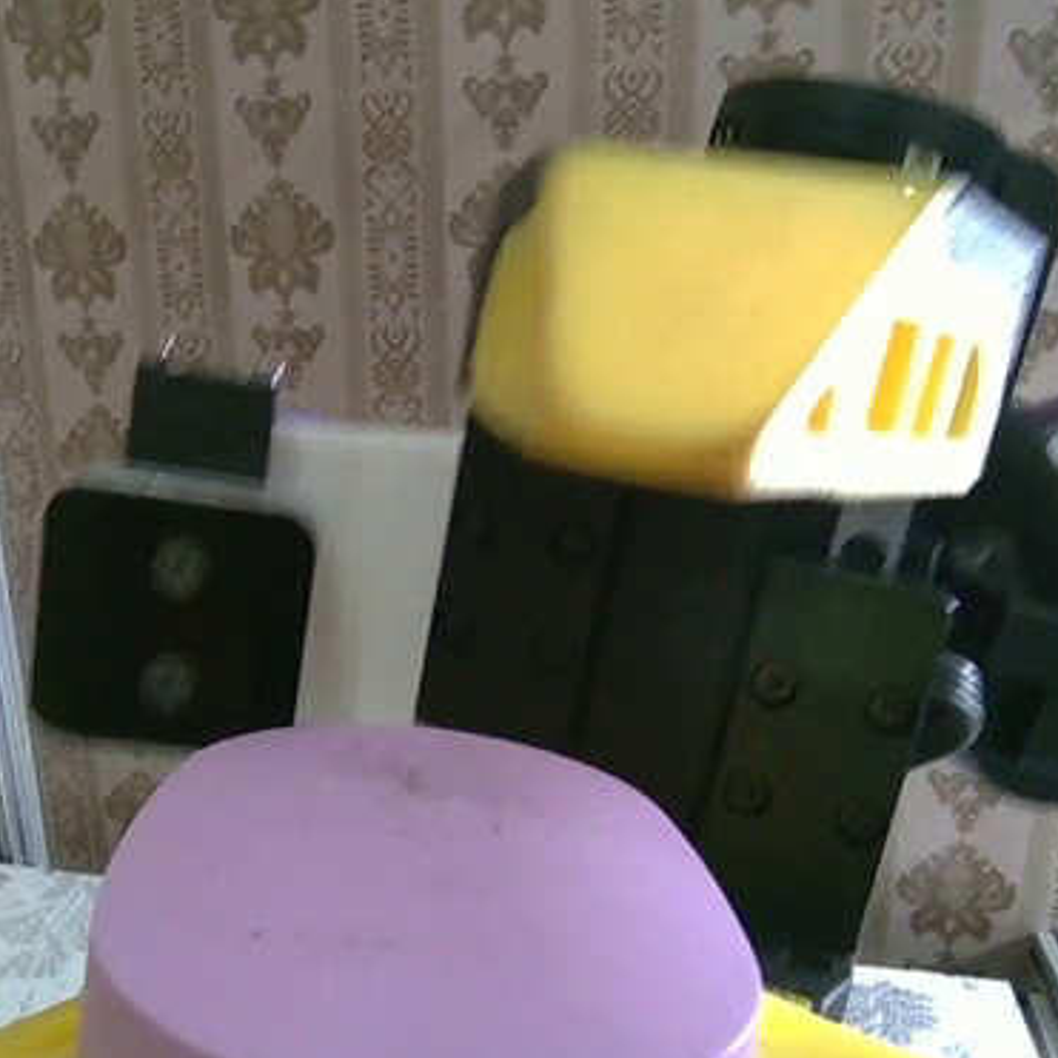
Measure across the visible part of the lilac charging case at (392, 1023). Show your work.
Physical span ~ 3.6 cm
Edge pixels: (84, 1023), (757, 1023)
Apparent span = 757 - 84 = 673 px
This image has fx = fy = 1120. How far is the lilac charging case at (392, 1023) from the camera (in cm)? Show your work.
Distance from the camera = focal length * physical span / apparent span = 1120 * 3.6 / 673 = 6.0 cm
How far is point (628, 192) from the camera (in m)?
0.09
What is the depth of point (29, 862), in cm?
86.6
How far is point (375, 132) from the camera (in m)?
0.65
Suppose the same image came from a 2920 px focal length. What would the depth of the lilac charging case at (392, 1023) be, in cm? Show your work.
Distance from the camera = focal length * physical span / apparent span = 2920 * 3.6 / 673 = 15.6 cm
